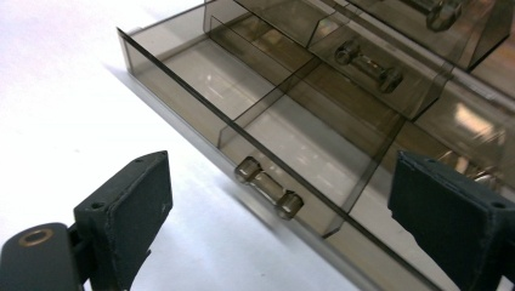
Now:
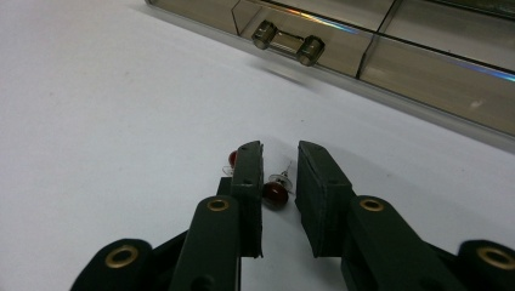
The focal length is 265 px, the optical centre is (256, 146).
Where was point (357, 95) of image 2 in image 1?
[320, 256]
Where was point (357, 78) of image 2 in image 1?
[324, 237]
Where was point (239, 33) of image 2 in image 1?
[220, 146]
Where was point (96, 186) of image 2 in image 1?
out of view
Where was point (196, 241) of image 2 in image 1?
on the gripper
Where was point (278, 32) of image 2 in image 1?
[262, 172]
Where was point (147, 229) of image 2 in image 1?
out of view
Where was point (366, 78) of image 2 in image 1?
[332, 239]
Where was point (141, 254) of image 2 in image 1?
on the gripper
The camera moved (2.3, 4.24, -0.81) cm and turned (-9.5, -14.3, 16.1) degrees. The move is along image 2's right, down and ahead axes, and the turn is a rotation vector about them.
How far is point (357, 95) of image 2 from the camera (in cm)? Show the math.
Same point in image 1: (320, 256)
Lens distortion: small
Without the rotation = (320, 256) rotated by (9.5, 14.3, -16.1) degrees = (415, 184)
Shift in y = 184 - 95 = 89 px
Pixels from centre = 184 - 146 = 38 px
Depth = (focal length · move down - pixels from centre · move ahead) / shift = (265 · 4.24 - 38 · (-0.81)) / 89 = (1123.6 - (-30.78)) / 89 = 1154.38 / 89 = 13.0 cm
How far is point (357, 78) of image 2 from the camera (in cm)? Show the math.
Same point in image 1: (324, 237)
Lens distortion: small
Without the rotation = (324, 237) rotated by (9.5, 14.3, -16.1) degrees = (415, 164)
Shift in y = 164 - 78 = 86 px
Pixels from centre = 164 - 146 = 18 px
Depth = (focal length · move down - pixels from centre · move ahead) / shift = (265 · 4.24 - 18 · (-0.81)) / 86 = (1123.6 - (-14.58)) / 86 = 1138.18 / 86 = 13.2 cm
